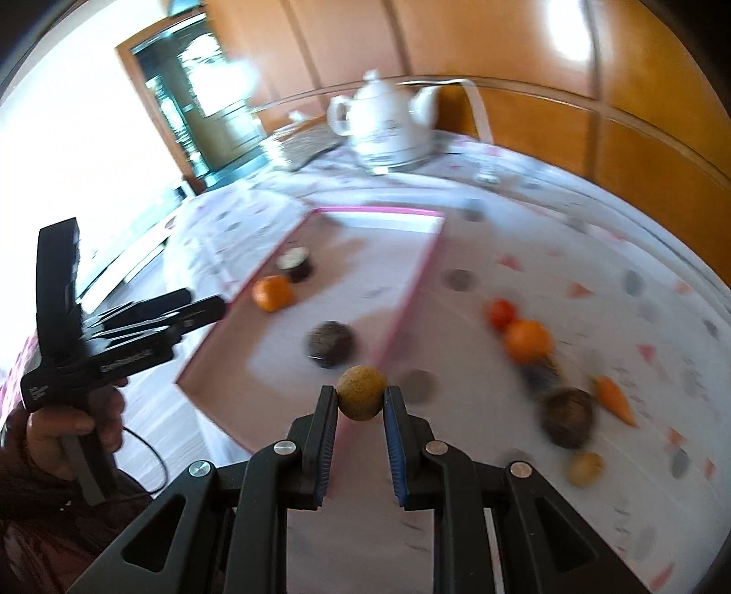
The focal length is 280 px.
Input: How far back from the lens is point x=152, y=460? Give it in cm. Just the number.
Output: 81.2
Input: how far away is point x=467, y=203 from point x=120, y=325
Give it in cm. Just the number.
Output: 39.7
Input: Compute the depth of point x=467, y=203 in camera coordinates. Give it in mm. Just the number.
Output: 316
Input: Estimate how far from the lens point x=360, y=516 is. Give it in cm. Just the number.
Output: 16.4
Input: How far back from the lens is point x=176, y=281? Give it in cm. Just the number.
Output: 46.2
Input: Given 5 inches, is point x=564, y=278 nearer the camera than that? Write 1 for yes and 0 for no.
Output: 0
